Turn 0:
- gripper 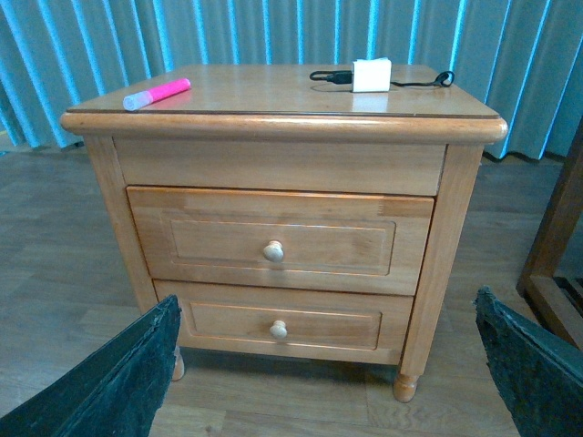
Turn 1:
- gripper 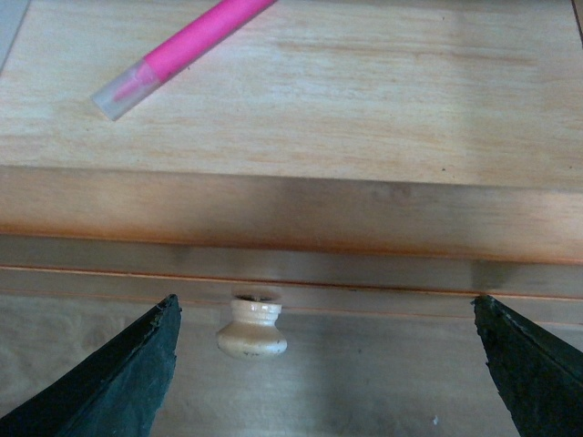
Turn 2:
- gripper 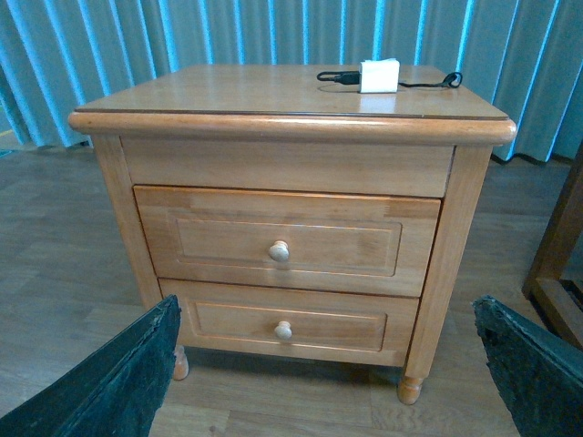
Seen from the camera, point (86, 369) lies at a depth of 6.9 cm.
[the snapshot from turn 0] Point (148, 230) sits 48.3 cm from the camera.
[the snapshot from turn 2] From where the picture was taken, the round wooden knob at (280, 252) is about 45.0 cm away.
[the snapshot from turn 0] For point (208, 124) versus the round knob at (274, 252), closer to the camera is point (208, 124).
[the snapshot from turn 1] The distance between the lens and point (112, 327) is 45.7 cm.
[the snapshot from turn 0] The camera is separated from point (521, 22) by 136.5 cm.
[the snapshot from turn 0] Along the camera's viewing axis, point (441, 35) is 138.6 cm out.
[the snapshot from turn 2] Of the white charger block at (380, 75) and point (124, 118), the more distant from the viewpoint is the white charger block at (380, 75).
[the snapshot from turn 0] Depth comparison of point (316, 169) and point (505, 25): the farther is point (505, 25).
